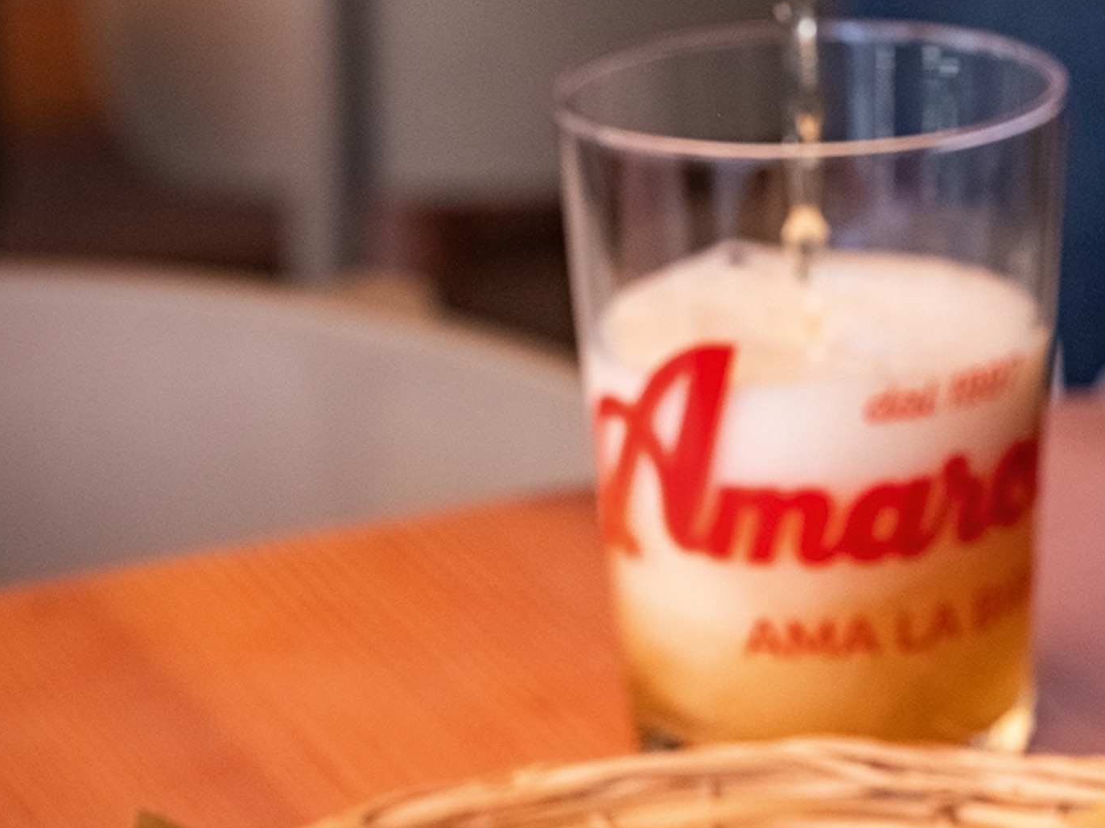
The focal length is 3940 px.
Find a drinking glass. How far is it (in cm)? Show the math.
Pixel: (818, 373)
Edge pixels: (818, 33), (828, 730)
Apparent size = sqrt((828 - 818)^2 + (730 - 33)^2) = 697 px
Physical size ≈ 13.2 cm
Distance from the camera = focal length * physical size / apparent size = 3940 * 13.2 / 697 = 74.6 cm
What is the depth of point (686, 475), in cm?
73.3
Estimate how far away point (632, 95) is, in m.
0.789
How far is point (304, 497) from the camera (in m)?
1.054
